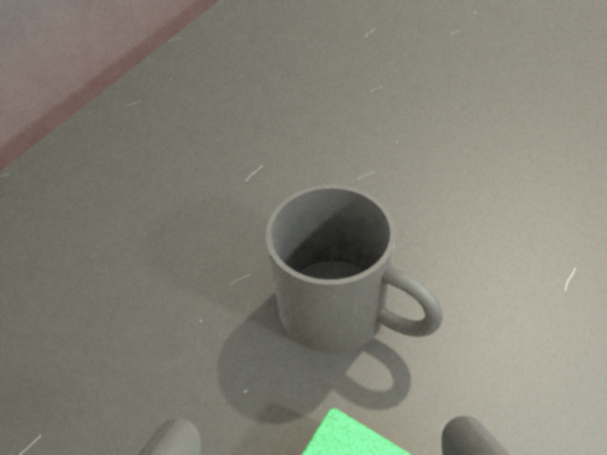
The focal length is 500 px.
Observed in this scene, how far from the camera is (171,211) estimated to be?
40.7cm

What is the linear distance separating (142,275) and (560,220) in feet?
1.039

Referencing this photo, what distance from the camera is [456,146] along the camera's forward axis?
0.439 m

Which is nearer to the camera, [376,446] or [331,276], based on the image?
[376,446]

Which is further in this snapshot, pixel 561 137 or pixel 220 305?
pixel 561 137

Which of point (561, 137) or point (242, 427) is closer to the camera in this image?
point (242, 427)

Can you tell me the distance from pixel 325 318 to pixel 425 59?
359mm

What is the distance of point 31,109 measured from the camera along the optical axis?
1.928 feet

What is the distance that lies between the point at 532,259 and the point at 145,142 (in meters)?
0.347

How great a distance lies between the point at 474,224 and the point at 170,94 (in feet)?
1.087

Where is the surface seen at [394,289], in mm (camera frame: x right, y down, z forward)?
(63, 43, 346)

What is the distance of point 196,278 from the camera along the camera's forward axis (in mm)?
362

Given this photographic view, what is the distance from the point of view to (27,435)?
295mm

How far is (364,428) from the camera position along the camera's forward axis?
0.254 meters

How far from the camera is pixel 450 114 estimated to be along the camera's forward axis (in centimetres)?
46.9

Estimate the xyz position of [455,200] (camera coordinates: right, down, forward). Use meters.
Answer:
(0.122, -0.022, 0.397)

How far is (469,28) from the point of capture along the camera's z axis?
1.860ft
